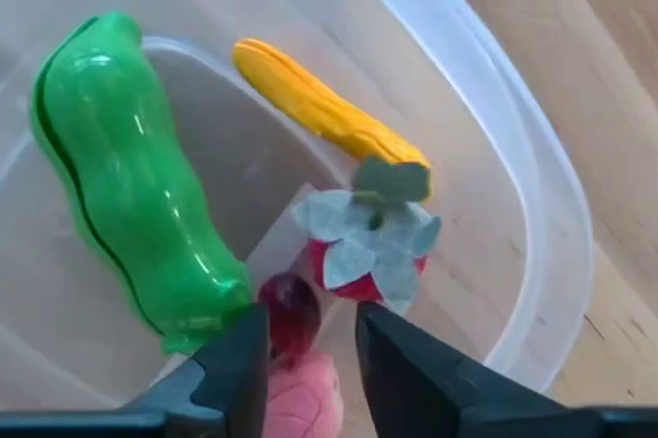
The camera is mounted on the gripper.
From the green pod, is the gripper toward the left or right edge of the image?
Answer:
right
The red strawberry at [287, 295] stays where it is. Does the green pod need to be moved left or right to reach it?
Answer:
right
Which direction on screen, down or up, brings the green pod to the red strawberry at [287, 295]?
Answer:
down
